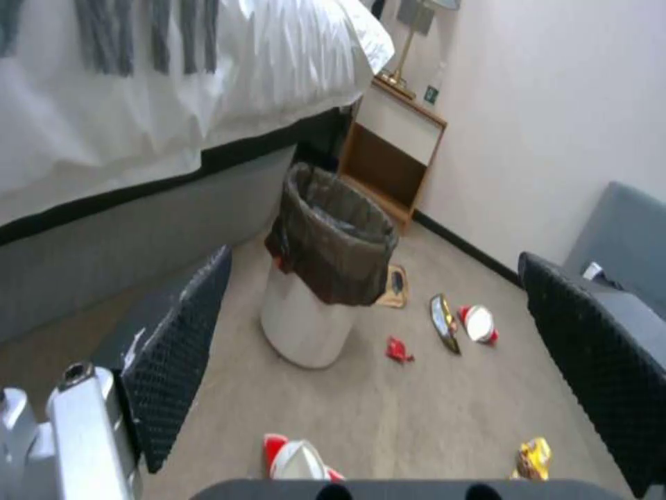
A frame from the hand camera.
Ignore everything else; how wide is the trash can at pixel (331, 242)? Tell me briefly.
Approximately 232 mm.
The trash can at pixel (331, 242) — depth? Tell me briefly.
Approximately 594 mm.
